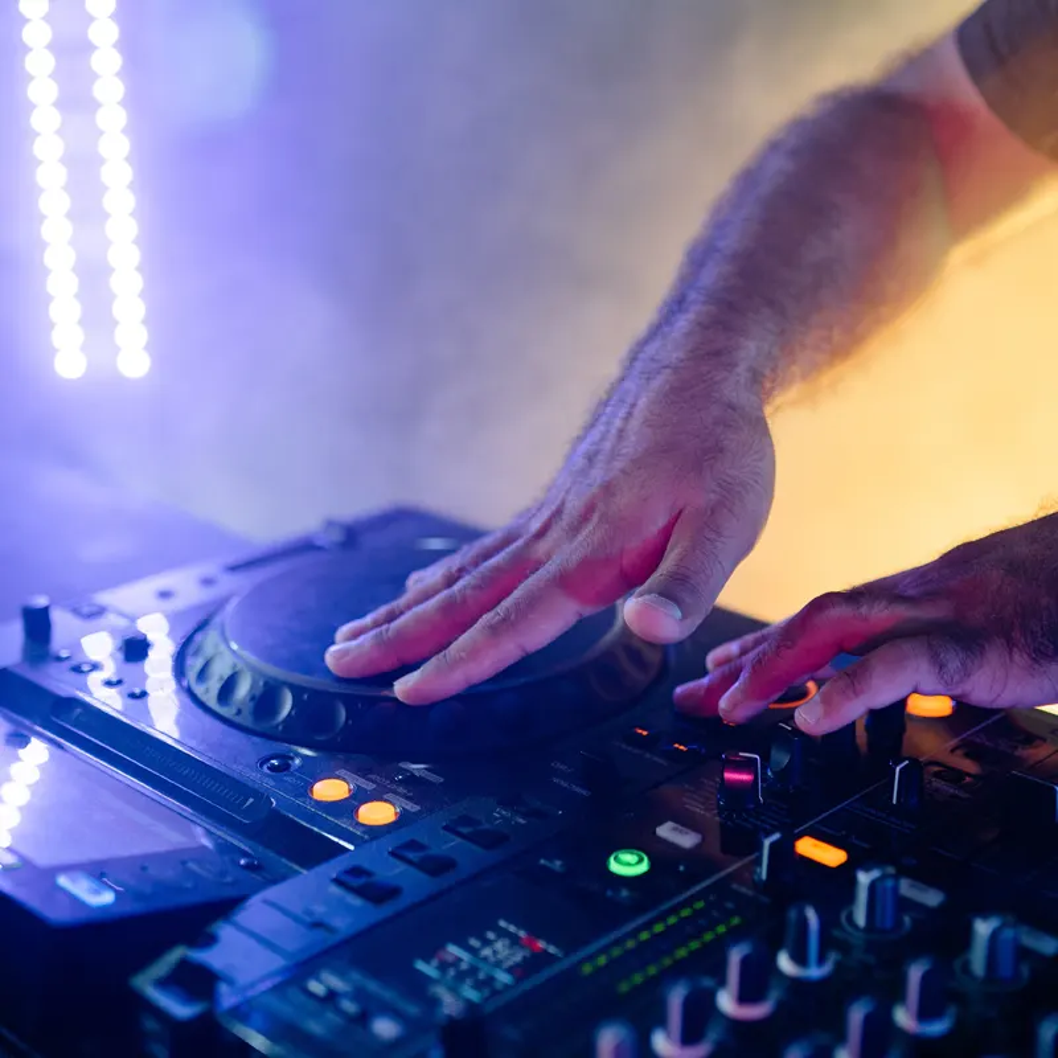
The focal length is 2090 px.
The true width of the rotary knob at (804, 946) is 14 millimetres.
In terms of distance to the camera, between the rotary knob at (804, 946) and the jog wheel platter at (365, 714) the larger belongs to the jog wheel platter.
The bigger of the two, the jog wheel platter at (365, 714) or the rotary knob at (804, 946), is the jog wheel platter.
